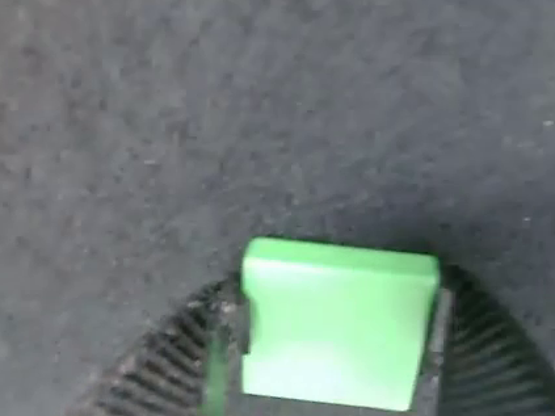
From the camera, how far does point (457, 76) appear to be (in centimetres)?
9.1

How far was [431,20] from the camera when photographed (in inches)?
3.49

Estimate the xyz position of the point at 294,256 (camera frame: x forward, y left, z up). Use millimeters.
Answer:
(112, -3, -9)

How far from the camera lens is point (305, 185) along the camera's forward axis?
0.106 metres

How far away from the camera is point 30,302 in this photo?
130 millimetres

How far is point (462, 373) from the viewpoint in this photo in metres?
0.094

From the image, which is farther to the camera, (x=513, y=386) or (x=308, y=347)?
(x=308, y=347)

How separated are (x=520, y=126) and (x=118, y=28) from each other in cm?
6.7

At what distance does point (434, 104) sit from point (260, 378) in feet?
0.235

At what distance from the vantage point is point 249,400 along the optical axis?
13.7 cm

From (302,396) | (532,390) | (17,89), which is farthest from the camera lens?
(302,396)

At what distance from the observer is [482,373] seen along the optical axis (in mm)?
93

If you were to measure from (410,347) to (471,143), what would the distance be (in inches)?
1.77

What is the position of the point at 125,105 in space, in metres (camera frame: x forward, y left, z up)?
(0.106, 0.026, 0.018)

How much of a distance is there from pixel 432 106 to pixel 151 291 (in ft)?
0.220

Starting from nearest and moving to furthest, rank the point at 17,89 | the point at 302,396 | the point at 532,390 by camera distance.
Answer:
the point at 532,390 → the point at 17,89 → the point at 302,396

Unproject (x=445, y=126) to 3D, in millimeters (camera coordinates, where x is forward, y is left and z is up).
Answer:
(95, -28, 13)

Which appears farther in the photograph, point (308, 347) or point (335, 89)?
point (308, 347)

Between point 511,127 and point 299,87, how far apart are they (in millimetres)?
35

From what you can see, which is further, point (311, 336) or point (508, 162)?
point (311, 336)

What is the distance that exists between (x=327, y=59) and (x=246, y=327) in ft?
0.177

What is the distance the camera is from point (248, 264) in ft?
0.371

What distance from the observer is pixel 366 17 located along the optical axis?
90 millimetres
